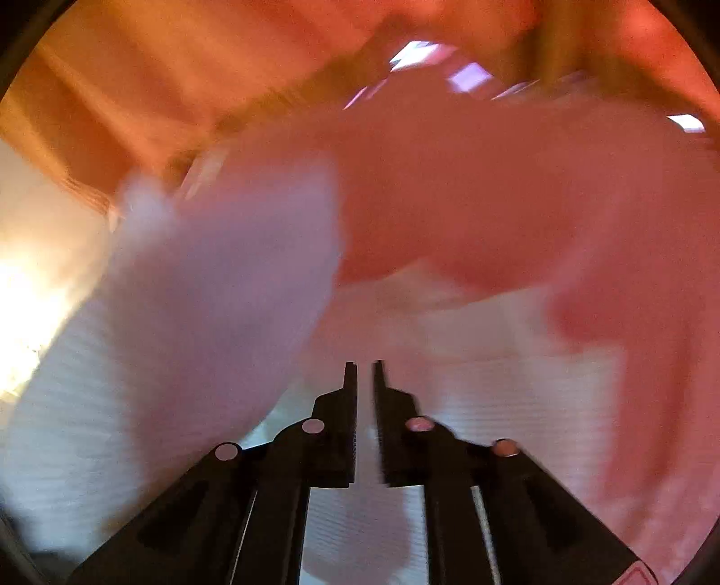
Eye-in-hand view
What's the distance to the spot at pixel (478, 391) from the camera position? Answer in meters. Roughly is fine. approximately 0.14 meters
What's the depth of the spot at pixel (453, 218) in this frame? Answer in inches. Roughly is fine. approximately 7 inches
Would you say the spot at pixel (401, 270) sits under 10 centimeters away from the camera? no
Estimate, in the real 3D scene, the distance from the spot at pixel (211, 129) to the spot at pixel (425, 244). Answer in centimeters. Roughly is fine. approximately 49 centimeters
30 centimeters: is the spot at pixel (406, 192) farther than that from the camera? no
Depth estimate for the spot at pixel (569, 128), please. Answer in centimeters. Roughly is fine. approximately 17 centimeters
